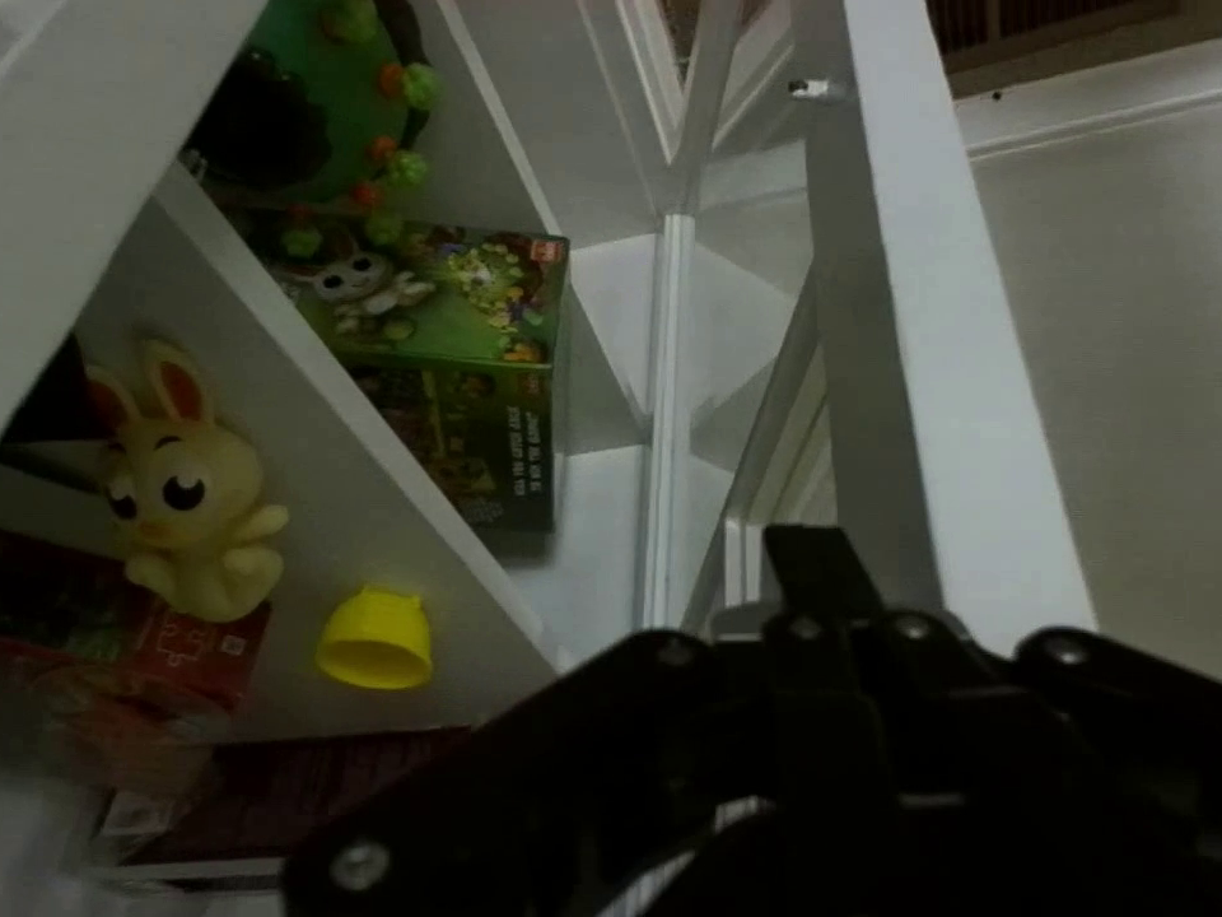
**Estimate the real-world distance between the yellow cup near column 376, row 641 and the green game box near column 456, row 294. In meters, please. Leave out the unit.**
0.24

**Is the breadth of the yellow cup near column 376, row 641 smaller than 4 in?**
Yes

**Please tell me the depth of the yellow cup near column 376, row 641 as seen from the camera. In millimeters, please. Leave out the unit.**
446

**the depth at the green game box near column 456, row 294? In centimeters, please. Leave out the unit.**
59

